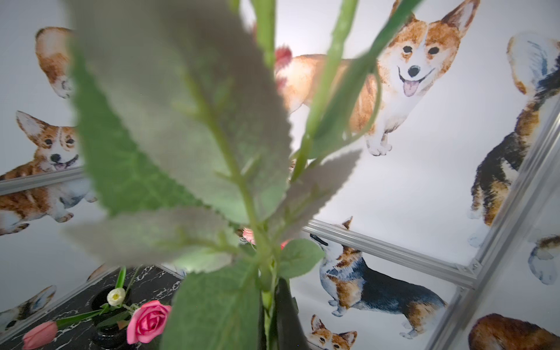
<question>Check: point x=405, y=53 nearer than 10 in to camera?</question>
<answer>no</answer>
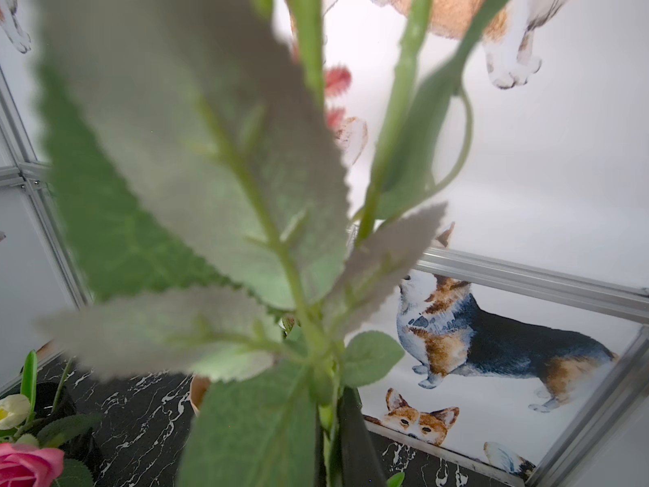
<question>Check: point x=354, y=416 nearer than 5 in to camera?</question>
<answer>yes</answer>
